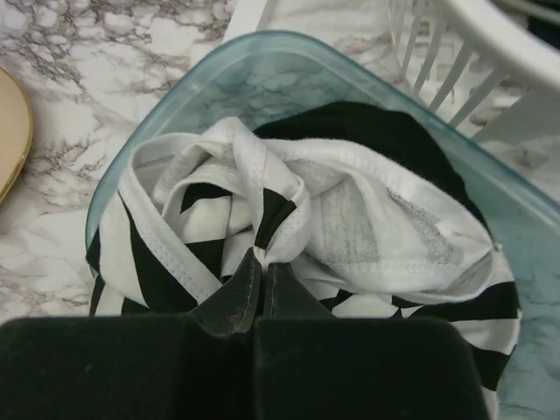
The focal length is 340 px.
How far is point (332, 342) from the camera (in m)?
0.03
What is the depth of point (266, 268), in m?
0.12
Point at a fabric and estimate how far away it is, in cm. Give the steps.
Position in the image: (381, 245)
Endpoints: (118, 187), (513, 285)
Span in the image = √((513 - 118)² + (285 - 187)²) = 407 px
True span ≈ 20.1 cm
Distance = focal length · true span / span in the image = 340 · 20.1 / 407 = 16.8 cm
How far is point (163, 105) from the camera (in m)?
0.26
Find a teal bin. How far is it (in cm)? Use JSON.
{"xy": [263, 78], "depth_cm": 30.2}
